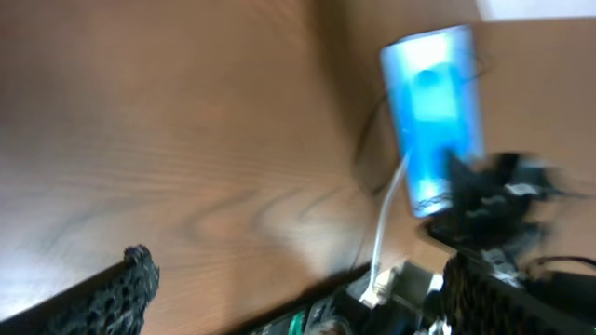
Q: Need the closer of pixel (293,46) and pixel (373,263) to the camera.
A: Pixel (293,46).
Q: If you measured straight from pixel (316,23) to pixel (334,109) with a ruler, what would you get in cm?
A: 12.7cm.
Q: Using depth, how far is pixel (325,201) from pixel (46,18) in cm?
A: 41.1cm.
